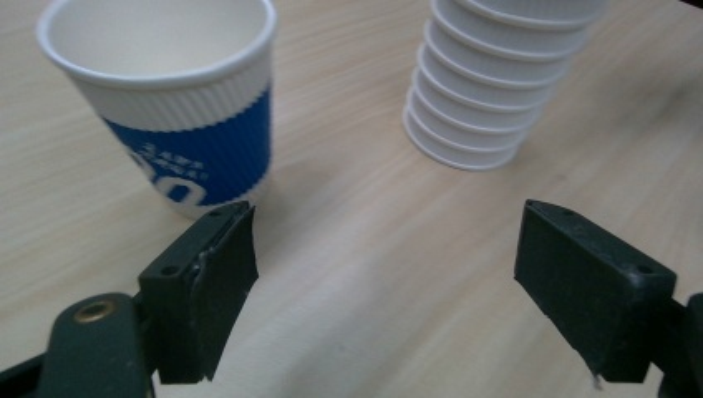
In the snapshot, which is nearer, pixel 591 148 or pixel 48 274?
pixel 48 274

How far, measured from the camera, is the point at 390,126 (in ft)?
0.797

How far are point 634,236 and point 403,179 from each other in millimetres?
135

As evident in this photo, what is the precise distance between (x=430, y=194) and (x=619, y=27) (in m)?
0.324

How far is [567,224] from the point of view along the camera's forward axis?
0.233 ft

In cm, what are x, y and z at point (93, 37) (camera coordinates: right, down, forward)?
(-10.2, -6.4, 14.1)

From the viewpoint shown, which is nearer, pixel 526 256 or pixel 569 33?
pixel 526 256

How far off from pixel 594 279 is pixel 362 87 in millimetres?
230

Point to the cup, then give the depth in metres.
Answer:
(178, 106), 0.119 metres

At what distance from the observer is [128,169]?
202 millimetres

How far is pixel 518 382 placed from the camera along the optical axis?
15.3 centimetres

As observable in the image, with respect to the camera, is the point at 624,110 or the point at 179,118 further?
the point at 624,110

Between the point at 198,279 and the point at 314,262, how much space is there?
0.363 feet

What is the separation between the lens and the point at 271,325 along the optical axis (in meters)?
0.158

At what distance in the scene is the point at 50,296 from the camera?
15.7 cm

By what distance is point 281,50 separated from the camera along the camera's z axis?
28.7 cm

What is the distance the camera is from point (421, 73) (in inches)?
8.04

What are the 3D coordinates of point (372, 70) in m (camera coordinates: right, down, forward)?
(0.016, -0.101, 0.282)
